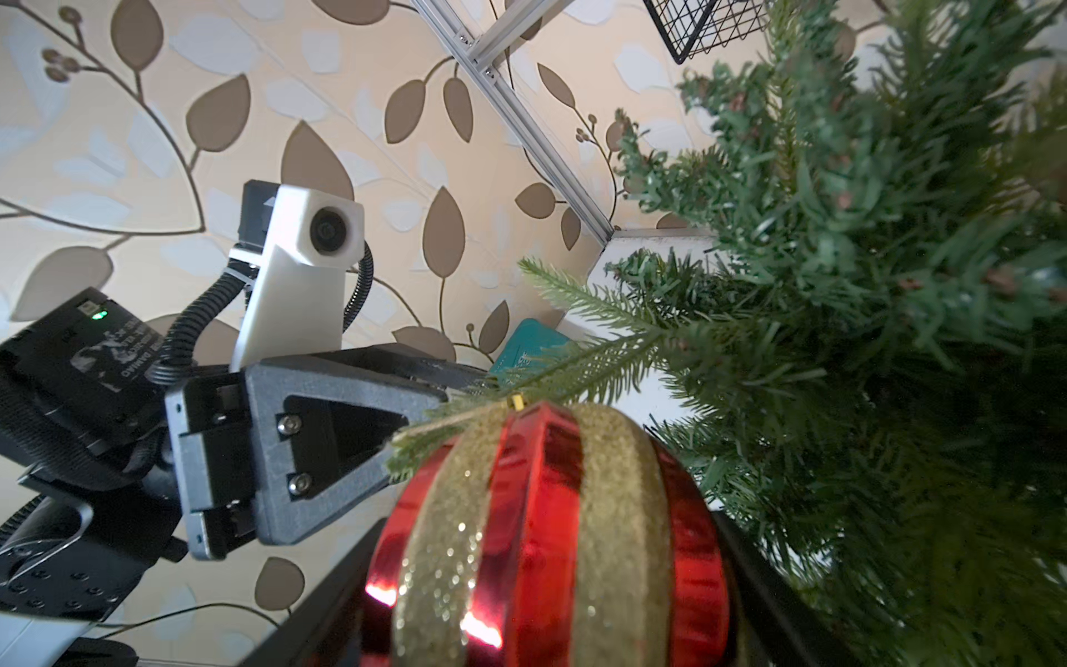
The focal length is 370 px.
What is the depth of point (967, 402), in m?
0.12
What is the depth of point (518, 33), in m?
0.56
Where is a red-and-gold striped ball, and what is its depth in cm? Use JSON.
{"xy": [548, 532], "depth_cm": 6.4}
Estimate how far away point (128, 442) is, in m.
0.18
